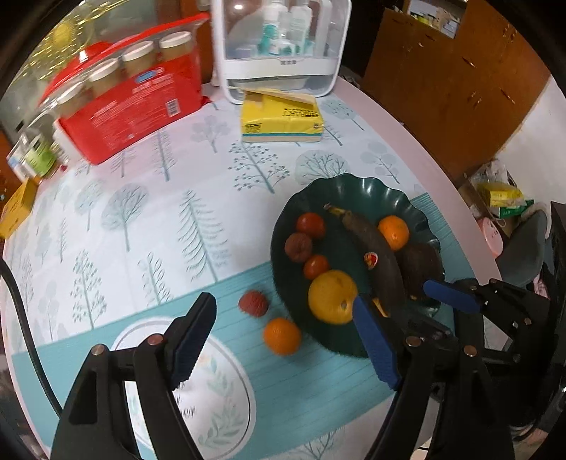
### Distance of the green plate located at (357, 188) from the lens?
[A] 5.5 inches
[B] 11.4 inches
[B]

### Tell me which of the surface at (358, 90) and the surface at (126, 144) is more distant from the lens.
[A] the surface at (358, 90)
[B] the surface at (126, 144)
[A]

### Which is further off, the surface at (231, 78) or the surface at (262, 260)?
[A] the surface at (231, 78)
[B] the surface at (262, 260)
[A]

### Judging from the image, how far is the green plate located at (357, 188) from the surface at (231, 78)?
[A] 11.8 inches
[B] 18.4 inches
[A]

### What's the distance to the surface at (118, 197) from the camera position?
[A] 11.1 inches
[B] 3.5 inches
[C] 2.0 inches
[D] 6.2 inches
[A]

